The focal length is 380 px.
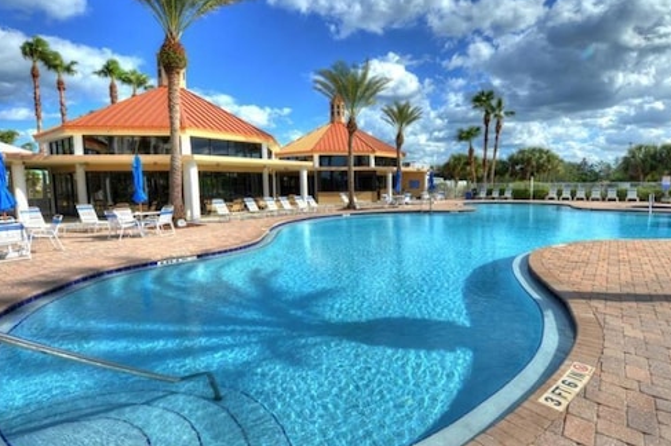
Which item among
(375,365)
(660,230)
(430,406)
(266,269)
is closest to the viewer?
(430,406)

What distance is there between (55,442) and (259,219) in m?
16.5

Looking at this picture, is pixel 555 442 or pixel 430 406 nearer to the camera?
pixel 555 442

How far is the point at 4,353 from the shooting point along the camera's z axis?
5.01 meters

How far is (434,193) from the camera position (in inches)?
1354

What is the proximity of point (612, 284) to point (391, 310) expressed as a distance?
368 centimetres

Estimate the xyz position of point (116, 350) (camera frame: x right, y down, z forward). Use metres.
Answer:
(-2.82, 1.65, 5.16)

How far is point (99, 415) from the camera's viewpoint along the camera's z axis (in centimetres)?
369

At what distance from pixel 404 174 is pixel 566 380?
37.3 meters

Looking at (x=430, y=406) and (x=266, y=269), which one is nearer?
(x=430, y=406)

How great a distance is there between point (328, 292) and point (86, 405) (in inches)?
166

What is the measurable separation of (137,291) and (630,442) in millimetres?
7858

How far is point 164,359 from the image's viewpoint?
4.86m

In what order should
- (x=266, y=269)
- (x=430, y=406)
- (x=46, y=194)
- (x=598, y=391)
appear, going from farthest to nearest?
(x=46, y=194), (x=266, y=269), (x=430, y=406), (x=598, y=391)

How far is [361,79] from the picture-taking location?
23765mm

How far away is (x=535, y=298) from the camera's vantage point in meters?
6.17

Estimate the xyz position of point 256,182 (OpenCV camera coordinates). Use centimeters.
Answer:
(-536, -283, 2698)

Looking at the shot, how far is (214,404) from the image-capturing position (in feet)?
12.5

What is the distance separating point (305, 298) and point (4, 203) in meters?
9.39

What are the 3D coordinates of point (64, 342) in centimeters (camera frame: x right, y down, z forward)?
(-365, 161, 543)

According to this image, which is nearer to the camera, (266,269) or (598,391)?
(598,391)

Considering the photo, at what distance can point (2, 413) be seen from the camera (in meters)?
3.72

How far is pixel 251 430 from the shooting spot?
341 centimetres
